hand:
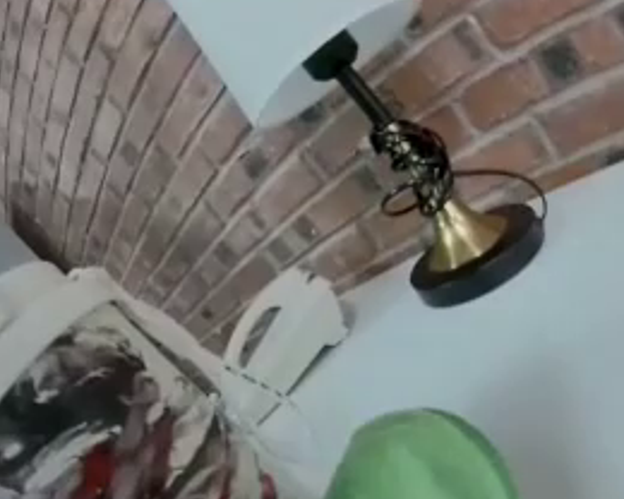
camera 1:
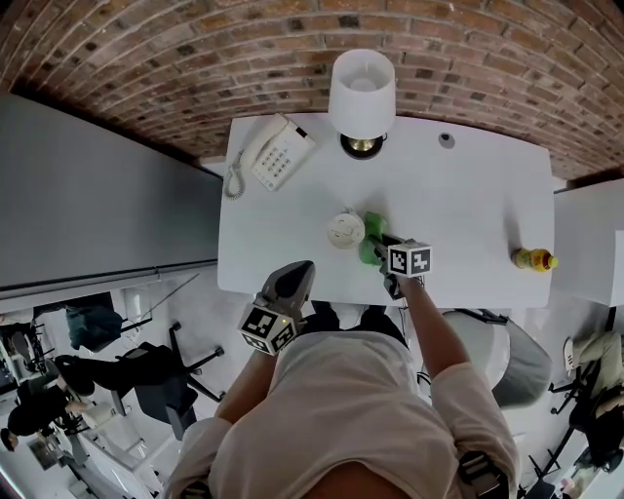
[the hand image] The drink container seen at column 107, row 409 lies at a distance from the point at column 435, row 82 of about 0.407 metres.
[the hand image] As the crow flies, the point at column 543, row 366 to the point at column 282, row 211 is 0.433 metres.
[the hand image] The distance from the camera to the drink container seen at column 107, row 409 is 0.089 metres.
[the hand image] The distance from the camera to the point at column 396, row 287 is 0.428 metres.
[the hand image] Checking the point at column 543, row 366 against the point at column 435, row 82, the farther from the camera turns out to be the point at column 435, row 82.
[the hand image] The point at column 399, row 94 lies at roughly 0.401 metres from the camera.
